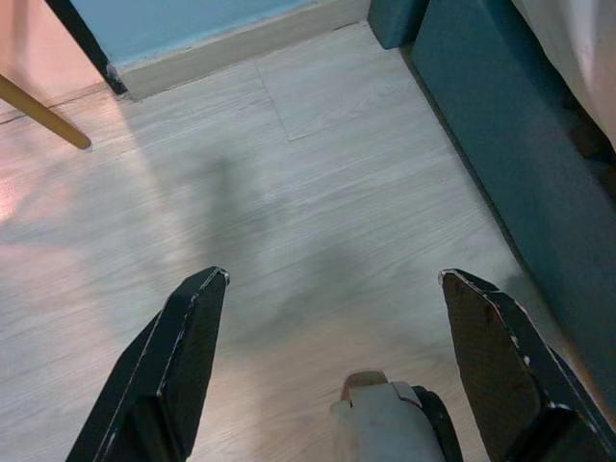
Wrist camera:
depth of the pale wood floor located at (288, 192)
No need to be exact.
About 60 cm.
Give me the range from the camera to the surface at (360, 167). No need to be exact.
About 62 cm.
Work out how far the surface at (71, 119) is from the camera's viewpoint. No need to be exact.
About 63 cm.
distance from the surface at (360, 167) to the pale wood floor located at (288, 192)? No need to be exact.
About 12 cm.
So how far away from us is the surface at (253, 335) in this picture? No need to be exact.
About 53 cm.
